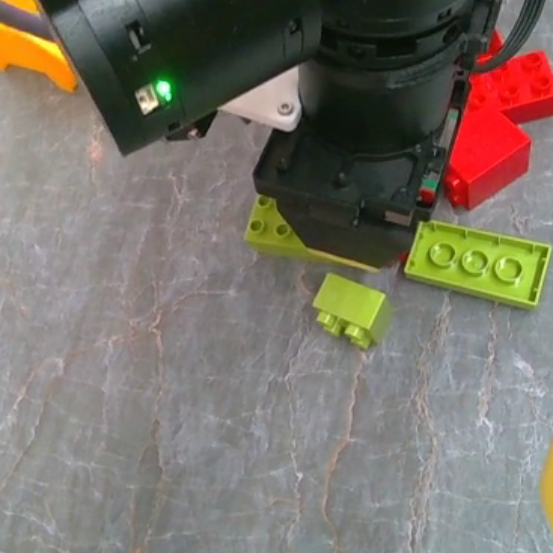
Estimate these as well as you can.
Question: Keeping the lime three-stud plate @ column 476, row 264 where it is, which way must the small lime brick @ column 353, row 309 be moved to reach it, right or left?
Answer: right

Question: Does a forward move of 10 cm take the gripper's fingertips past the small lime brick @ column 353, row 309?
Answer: no

